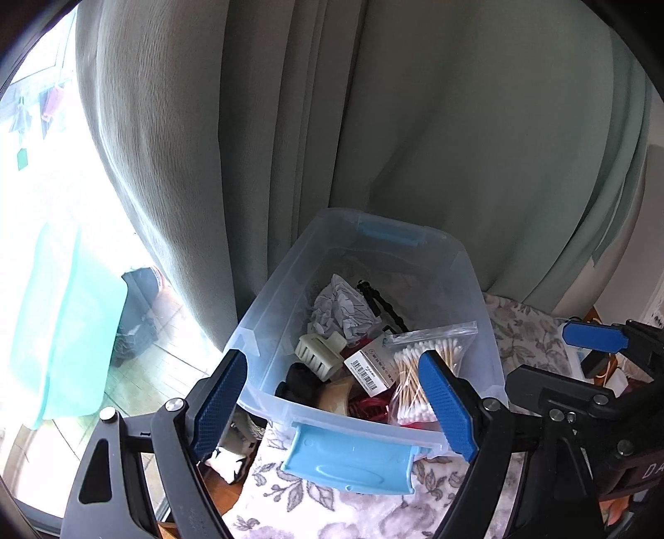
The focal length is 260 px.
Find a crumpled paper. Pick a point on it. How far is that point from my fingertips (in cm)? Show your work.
Where the fingertips would meet: at (329, 348), depth ≈ 13.1 cm
Crumpled paper: at (342, 307), depth ≈ 28.1 cm
Forward = object depth - fingertip depth = 28.1 - 13.1 = 15.0 cm
Right of the fingertips ≈ 1.3 cm
Down from the fingertips ≈ -0.6 cm
Distance = √(forward² + right² + down²) = √(15.0² + 1.3² + (-0.6)²) = 15.1 cm
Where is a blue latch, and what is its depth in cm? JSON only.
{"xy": [352, 460], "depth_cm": 13.2}
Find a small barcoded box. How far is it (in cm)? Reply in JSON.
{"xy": [372, 367], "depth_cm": 21.1}
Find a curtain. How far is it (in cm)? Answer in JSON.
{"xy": [374, 125], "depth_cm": 28.6}
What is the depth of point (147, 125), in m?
0.08
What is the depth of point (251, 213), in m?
0.21
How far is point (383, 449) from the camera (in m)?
0.14
